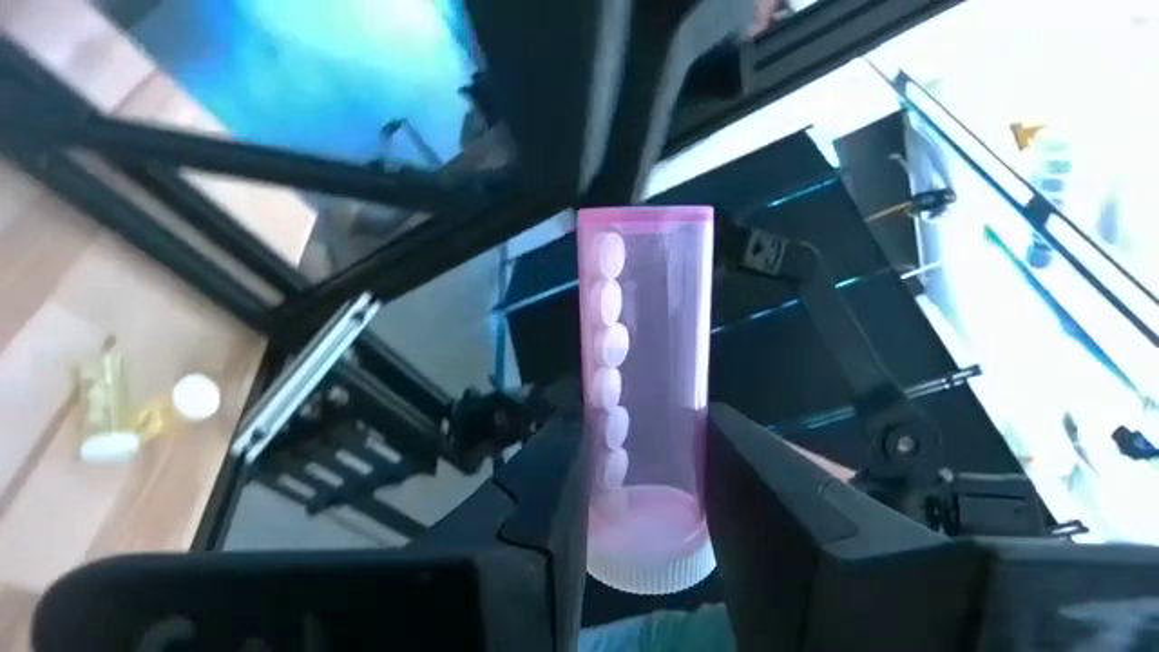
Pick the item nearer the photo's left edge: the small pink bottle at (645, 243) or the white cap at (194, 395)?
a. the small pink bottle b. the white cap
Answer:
b
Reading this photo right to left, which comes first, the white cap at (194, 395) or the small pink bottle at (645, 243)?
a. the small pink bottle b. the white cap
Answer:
a
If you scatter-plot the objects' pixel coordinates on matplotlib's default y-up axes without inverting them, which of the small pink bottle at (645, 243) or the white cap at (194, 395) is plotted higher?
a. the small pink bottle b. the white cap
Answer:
b
